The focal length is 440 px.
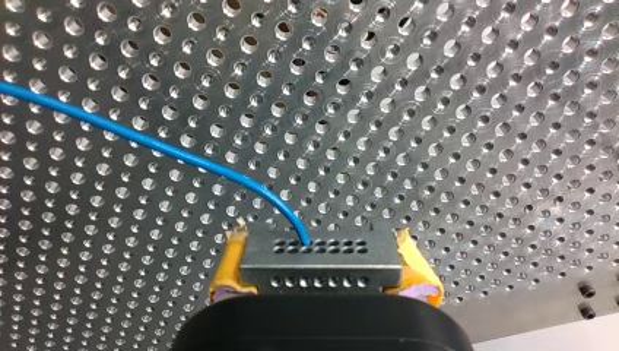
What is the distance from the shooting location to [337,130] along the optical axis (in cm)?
26.5

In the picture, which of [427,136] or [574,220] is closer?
[427,136]

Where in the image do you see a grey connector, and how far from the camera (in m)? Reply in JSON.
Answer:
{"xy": [321, 272], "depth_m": 0.110}

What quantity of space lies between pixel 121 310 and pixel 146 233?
3.76 inches

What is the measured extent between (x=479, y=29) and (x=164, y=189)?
0.212 m

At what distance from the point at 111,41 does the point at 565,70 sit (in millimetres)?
246

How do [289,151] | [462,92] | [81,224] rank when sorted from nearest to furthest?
1. [462,92]
2. [289,151]
3. [81,224]

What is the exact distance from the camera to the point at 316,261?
4.39 inches

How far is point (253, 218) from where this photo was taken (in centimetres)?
31.0

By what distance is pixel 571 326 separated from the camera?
38.6cm

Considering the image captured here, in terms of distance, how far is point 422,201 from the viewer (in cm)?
29.9

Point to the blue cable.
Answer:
[148, 142]

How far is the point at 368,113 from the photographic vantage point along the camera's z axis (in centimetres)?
25.9

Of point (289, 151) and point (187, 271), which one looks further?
point (187, 271)

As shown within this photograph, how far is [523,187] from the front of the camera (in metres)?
0.295

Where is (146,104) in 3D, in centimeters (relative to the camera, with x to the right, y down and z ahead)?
(-9.6, -4.8, 25.7)

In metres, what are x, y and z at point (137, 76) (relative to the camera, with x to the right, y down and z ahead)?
(-0.096, -0.061, 0.244)

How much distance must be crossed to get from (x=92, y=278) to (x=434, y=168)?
26.8 cm

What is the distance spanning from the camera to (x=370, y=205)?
0.304 m
